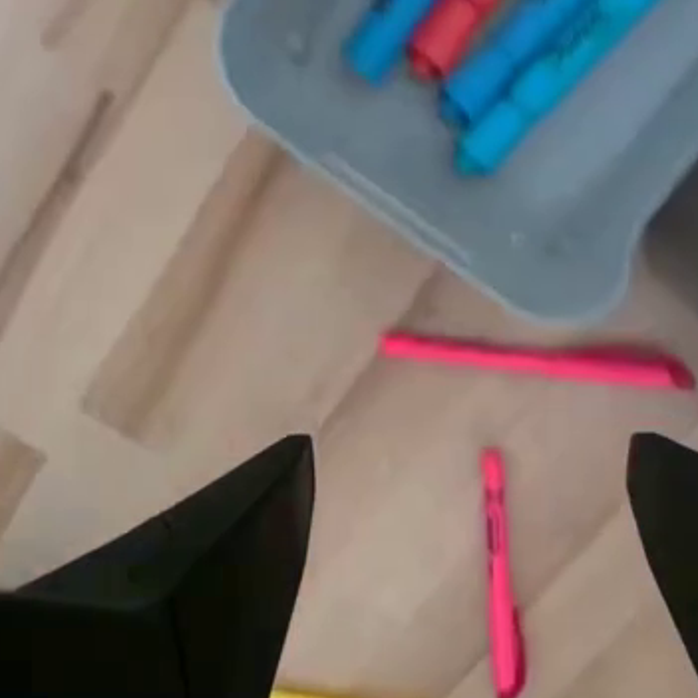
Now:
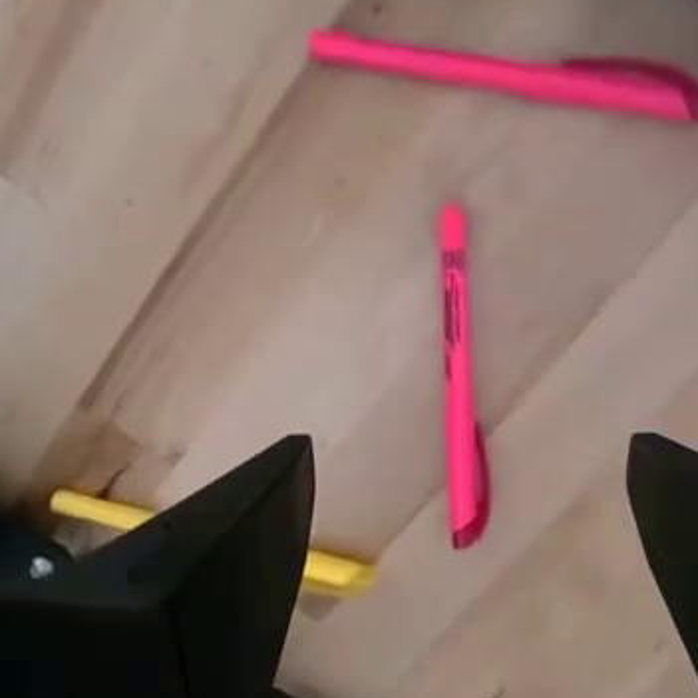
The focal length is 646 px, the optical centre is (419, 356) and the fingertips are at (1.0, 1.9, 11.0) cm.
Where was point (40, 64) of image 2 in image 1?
[164, 361]
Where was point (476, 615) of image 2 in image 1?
out of view
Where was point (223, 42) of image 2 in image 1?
[310, 341]
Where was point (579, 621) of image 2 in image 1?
out of view
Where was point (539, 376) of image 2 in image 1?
[562, 572]
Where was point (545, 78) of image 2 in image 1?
[562, 363]
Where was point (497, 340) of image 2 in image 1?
[527, 548]
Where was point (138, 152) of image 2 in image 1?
[241, 419]
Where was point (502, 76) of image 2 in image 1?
[528, 363]
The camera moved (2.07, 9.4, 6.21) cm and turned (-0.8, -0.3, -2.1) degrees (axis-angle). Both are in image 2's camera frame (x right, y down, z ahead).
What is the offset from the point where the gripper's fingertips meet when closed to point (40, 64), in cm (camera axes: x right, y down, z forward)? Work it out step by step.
Match in image 1: (164, 361)
Lens distortion: small
With the camera's turn undone = (164, 361) rotated by (0.8, 0.3, 2.1) degrees = (168, 343)
Parallax in y = 343 − 64 = 279 px
Pixels from centre = 343 − 356 = -13 px
Depth = (focal length × move down − pixels from centre × move ahead) / parallax = (646 × 9.4 − (-13) × 6.21) / 279 = (6072.4 − (-80.73)) / 279 = 6153.13 / 279 = 22.1 cm
Right of the camera ≈ -13.2 cm
Down from the camera ≈ -10.1 cm
Offset = (right, down, depth) − fingertips = (-13.2, -10.1, 22.1) − (1.0, 1.9, 11.0) = (-14.2, -12.0, 11.1) cm
Between the fingers? no
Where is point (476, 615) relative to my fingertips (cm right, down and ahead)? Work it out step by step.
Match in image 1: out of view, so can't triangulate
Estimated depth ≈ 28.4 cm
Right of the camera = (x − centre x) × depth / focal length = (476 − 419) × 28.4 / 646 = 2.5 cm
Down from the camera = (y − centre y) × depth / focal length = (615 − 356) × 28.4 / 646 = 11.4 cm
Offset = (right, down, depth) − fingertips = (2.5, 11.4, 28.4) − (1.0, 1.9, 11.0) = (1.5, 9.5, 17.4) cm
Between the fingers? no
